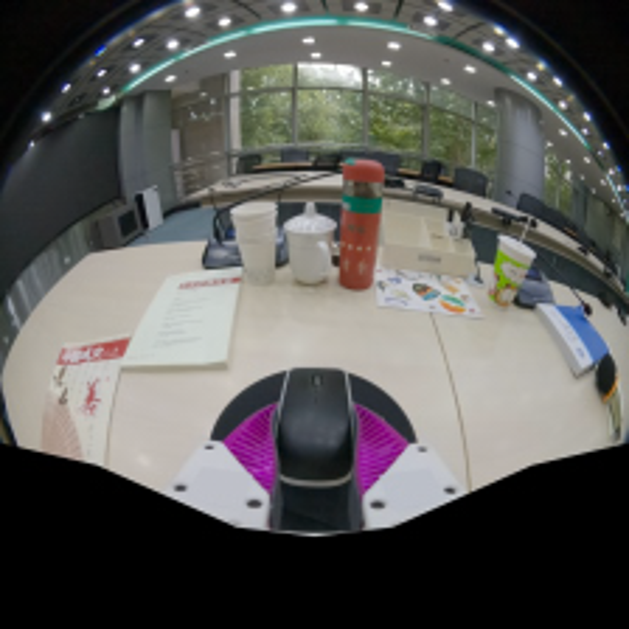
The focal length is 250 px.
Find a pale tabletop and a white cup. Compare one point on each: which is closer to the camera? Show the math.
Pale tabletop: at (310, 332), depth ≈ 35.0 cm
White cup: at (307, 242), depth ≈ 38.5 cm
Depths: 35.0 < 38.5
Closer to the camera: pale tabletop
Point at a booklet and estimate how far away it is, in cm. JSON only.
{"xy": [186, 318], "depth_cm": 35.8}
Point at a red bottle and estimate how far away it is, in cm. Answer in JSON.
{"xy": [363, 226], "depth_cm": 36.5}
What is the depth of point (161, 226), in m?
3.49
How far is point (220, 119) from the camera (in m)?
3.48
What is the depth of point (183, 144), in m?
3.76
